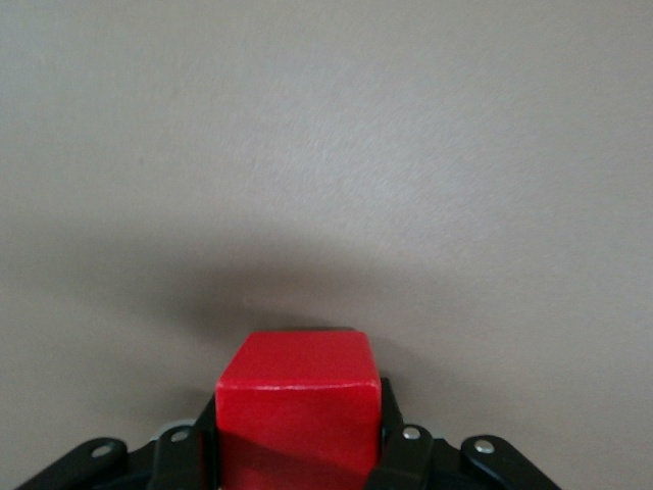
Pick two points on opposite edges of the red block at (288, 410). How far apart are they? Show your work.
Real span ≈ 4.8 cm
Edge pixels: (216, 410), (380, 410)
Span in the image = 380 - 216 = 164 px
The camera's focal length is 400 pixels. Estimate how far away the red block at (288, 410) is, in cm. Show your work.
Depth = focal length * real span / span in the image = 400 * 4.8 / 164 = 11.7 cm
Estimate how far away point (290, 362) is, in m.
0.129
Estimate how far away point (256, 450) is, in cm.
11.6
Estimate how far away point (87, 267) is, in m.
0.168
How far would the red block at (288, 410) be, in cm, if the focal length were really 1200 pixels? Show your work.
Depth = focal length * real span / span in the image = 1200 * 4.8 / 164 = 35.1 cm
